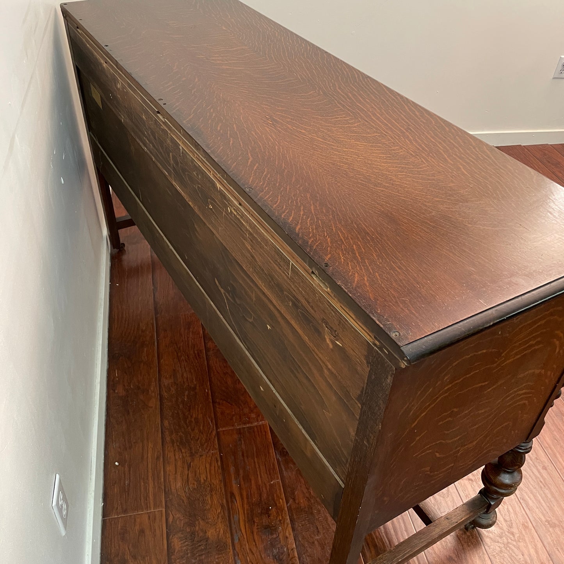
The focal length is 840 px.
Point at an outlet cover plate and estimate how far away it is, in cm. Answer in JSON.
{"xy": [60, 504], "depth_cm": 151.8}
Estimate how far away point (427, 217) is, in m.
1.31
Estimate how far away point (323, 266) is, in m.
1.21
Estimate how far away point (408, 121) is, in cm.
158.8
